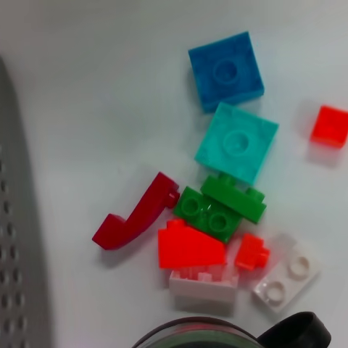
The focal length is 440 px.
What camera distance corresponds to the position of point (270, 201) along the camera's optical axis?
21.8 centimetres

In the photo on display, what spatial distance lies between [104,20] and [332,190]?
154 mm

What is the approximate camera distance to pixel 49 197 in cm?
24.2

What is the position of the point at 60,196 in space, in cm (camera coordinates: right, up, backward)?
(-6.1, -1.2, -24.0)

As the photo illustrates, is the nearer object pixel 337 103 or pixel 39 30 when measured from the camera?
pixel 337 103

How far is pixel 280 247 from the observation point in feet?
0.70

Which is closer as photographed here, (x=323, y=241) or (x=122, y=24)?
(x=323, y=241)

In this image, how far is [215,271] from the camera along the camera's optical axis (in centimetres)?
20.9

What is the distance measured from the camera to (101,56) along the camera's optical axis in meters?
0.25

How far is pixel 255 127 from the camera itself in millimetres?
215

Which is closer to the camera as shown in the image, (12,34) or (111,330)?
(111,330)

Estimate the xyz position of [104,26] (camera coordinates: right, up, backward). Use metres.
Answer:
(-0.039, 0.082, -0.251)

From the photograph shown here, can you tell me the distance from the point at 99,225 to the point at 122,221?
0.81 inches

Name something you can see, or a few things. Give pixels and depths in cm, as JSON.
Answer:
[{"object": "coloured blocks", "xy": [227, 191], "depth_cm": 20.7}]

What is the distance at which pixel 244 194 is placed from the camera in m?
0.20

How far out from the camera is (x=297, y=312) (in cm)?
20.7

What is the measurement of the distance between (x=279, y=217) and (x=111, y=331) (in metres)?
0.10
